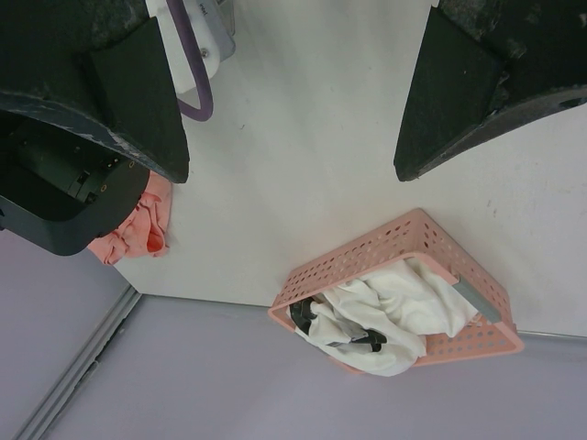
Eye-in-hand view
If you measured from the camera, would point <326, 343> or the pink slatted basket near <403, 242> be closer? the pink slatted basket near <403, 242>
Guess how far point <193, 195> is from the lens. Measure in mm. 553 millimeters
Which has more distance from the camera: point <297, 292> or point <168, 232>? point <168, 232>
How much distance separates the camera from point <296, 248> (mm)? 565 millimeters
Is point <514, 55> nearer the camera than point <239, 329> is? yes
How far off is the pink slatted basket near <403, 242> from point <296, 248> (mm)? 199 millimeters
